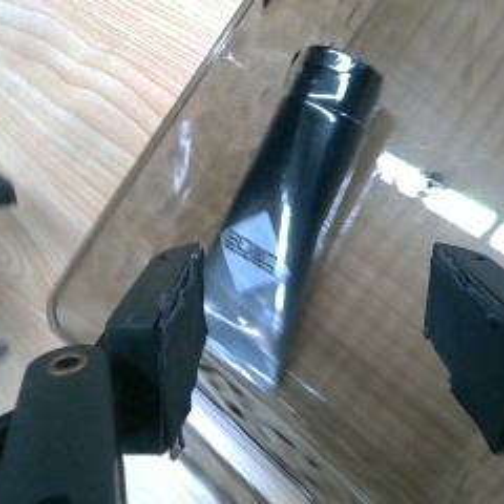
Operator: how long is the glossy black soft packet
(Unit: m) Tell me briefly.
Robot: Estimated 0.144 m.
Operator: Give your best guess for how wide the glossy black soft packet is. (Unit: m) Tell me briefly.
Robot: Maybe 0.039 m.
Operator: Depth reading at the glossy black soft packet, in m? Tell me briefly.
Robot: I'd estimate 0.187 m.
